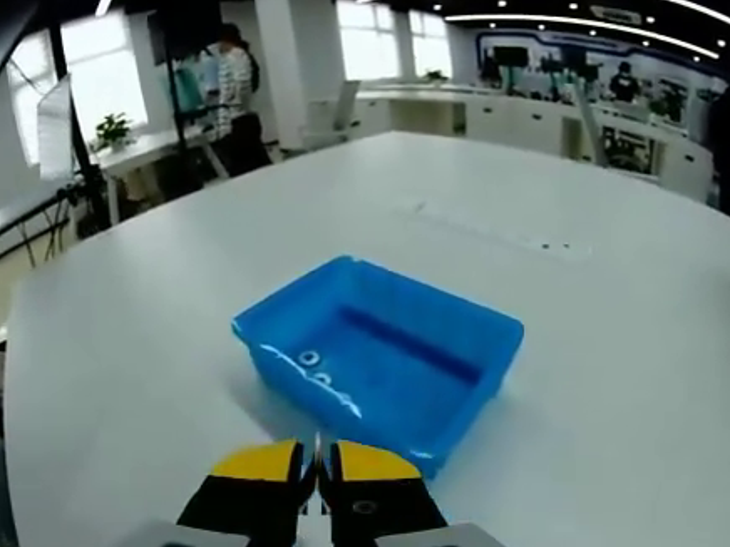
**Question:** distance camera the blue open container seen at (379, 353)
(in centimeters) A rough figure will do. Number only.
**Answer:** 28

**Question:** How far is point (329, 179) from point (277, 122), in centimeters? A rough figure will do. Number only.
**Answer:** 399

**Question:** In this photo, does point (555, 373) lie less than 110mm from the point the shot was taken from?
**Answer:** no

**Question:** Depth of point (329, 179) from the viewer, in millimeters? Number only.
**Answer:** 692

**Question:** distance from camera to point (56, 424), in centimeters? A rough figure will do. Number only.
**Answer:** 19

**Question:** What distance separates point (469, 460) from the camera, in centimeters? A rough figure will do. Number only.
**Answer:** 19

